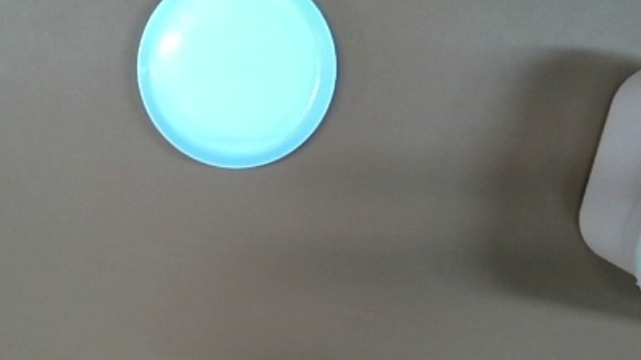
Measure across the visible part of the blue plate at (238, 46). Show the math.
Real span ≈ 18.6 cm
Opposite edges: (137, 67), (335, 67)
Span in pixels = 335 - 137 = 198 px
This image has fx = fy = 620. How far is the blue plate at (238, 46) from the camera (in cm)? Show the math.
Distance from the camera = focal length * real span / span in pixels = 620 * 18.6 / 198 = 58.2 cm
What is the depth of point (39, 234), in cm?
61.6
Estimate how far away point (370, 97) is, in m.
0.603
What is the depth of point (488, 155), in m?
0.615
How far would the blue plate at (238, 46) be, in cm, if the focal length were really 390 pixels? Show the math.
Distance from the camera = focal length * real span / span in pixels = 390 * 18.6 / 198 = 36.6 cm
